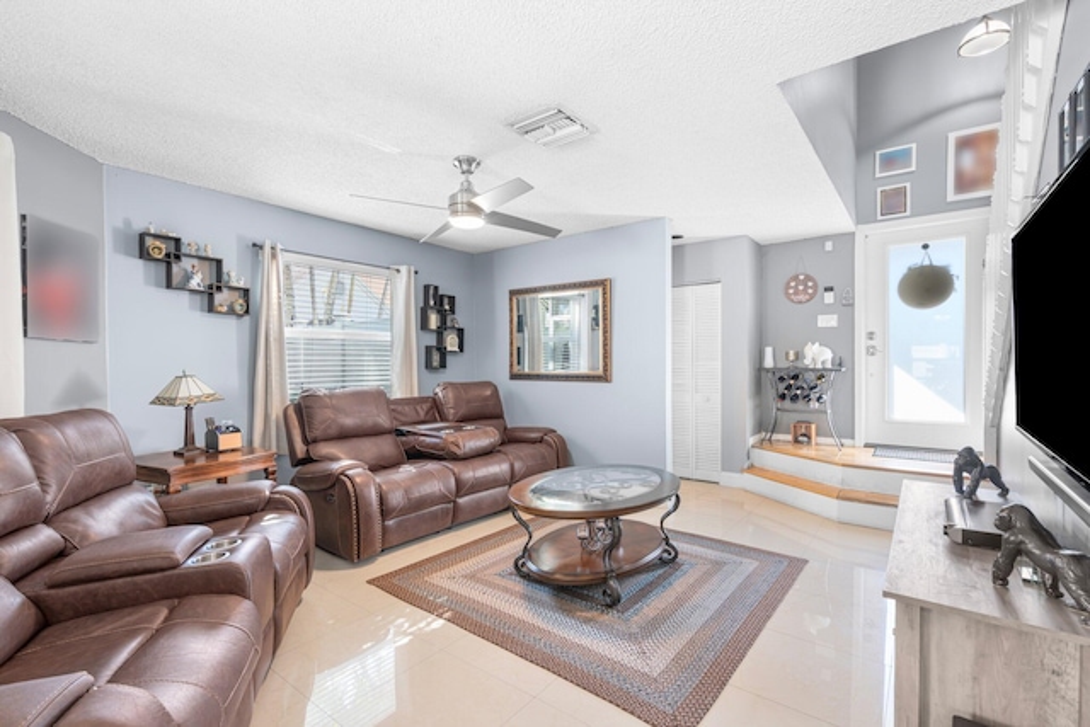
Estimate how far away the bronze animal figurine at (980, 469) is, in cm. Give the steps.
Endpoints: (952, 485), (1007, 485)
Actual span ≈ 23.5 cm
Span in the image = 1007 − 952 = 55 px
Focal length ≈ 490 px
Depth = focal length × actual span ÷ span in the image = 490 × 23.5 ÷ 55 = 209.4 cm
